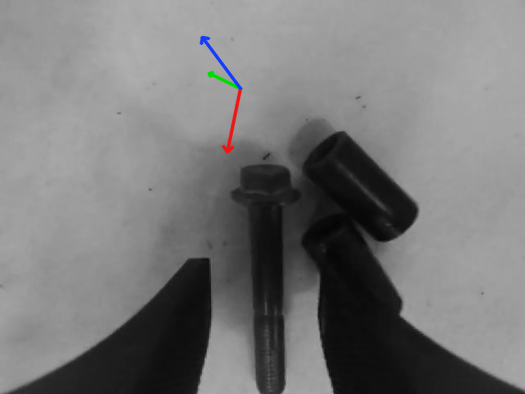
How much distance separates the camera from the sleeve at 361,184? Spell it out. eleven centimetres
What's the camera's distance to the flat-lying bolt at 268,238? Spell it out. twelve centimetres
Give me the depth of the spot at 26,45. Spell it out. eleven centimetres
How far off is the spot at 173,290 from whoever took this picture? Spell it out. nine centimetres
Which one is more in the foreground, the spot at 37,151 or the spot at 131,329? the spot at 131,329
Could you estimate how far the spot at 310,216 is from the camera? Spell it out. thirteen centimetres
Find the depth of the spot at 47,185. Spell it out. twelve centimetres
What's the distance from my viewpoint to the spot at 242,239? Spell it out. thirteen centimetres
